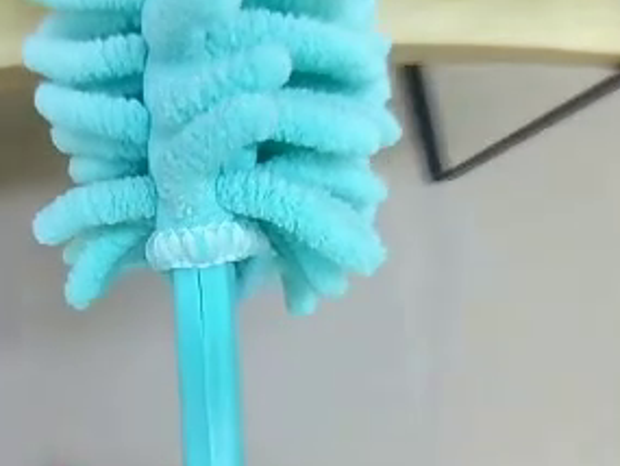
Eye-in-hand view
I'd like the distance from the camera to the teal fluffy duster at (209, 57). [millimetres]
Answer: 123 mm
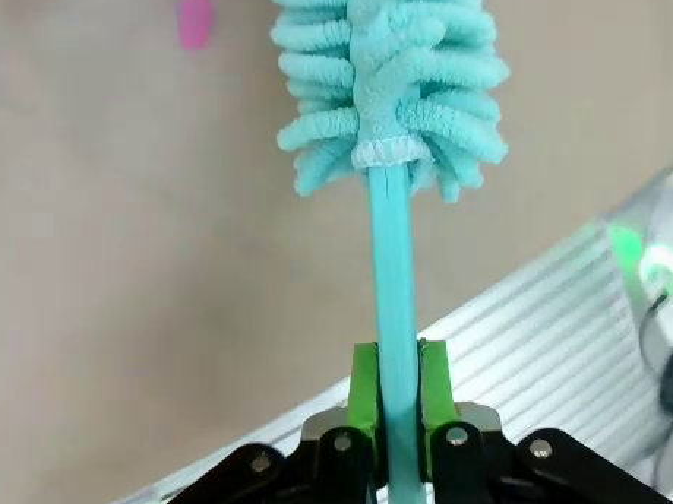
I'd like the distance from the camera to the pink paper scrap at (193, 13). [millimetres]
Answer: 297 mm
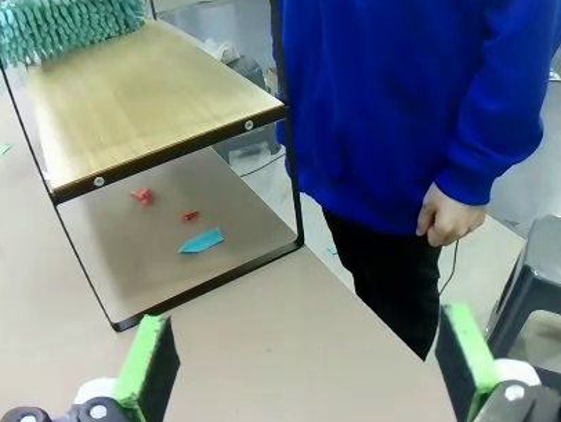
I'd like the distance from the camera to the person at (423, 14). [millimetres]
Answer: 491 mm
